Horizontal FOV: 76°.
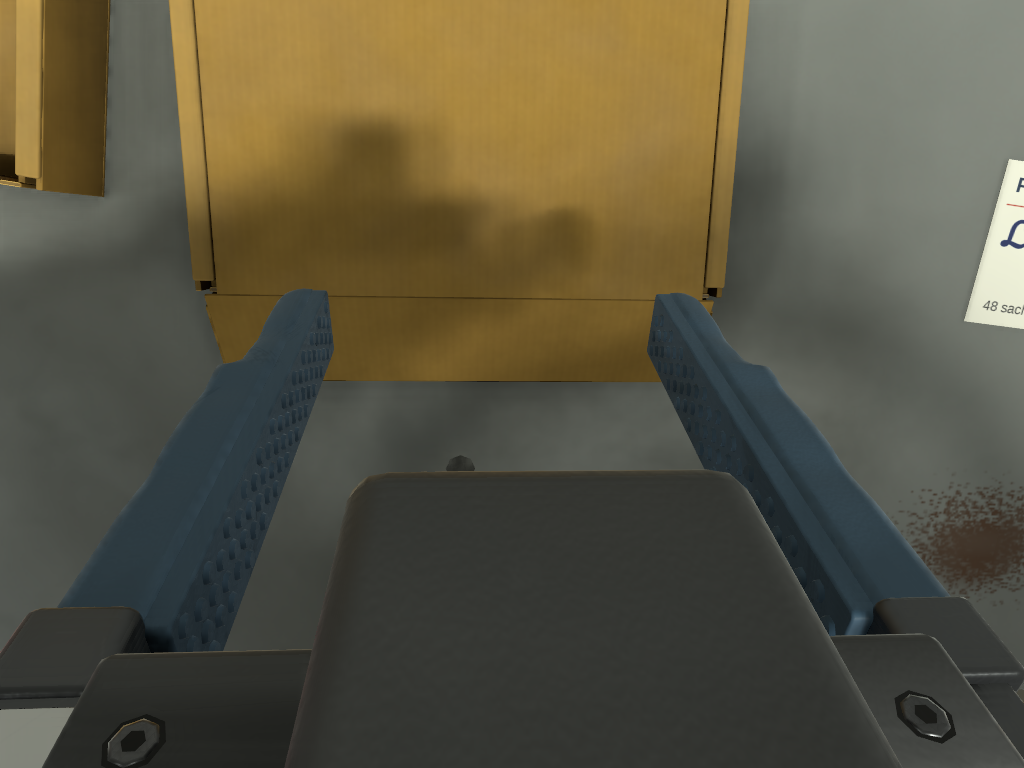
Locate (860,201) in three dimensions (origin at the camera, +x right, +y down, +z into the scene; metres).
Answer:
(0.162, -0.085, 0.306)

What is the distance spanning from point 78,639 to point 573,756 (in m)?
0.06

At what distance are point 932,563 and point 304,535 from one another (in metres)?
0.33

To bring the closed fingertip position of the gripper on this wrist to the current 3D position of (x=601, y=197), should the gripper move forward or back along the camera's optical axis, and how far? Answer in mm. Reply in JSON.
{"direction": "forward", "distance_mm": 84}

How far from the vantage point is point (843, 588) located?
0.08m

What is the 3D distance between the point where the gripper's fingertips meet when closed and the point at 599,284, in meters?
0.10

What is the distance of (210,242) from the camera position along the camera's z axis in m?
0.25

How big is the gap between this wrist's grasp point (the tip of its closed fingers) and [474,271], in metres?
0.09

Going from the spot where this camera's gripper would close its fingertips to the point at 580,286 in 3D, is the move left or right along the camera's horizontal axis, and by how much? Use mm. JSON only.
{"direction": "right", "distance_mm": 32}

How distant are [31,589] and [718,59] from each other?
38.9 cm

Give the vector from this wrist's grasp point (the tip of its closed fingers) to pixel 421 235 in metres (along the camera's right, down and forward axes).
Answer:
(-0.030, -0.041, 0.083)

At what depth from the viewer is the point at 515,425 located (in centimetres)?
31.9

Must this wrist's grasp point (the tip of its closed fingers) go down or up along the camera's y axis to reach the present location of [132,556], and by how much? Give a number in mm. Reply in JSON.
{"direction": "down", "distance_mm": 38}

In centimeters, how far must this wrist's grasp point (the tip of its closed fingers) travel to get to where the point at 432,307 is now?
9.5

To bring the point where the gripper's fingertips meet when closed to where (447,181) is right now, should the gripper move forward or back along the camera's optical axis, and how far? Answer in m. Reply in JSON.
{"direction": "forward", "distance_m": 0.079}

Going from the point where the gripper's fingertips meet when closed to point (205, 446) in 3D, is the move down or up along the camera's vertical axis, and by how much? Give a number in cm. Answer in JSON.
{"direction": "down", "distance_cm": 2.6}

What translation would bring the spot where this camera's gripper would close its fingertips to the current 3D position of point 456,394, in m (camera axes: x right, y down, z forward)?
(-0.022, 0.021, 0.146)

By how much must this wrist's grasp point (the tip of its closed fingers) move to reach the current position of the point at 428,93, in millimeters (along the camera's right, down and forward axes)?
(-26, -90, 72)

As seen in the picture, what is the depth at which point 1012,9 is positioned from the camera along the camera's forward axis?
29.2 cm

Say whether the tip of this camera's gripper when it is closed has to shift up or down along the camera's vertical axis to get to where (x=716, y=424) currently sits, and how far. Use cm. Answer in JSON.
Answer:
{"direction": "down", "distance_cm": 2.4}
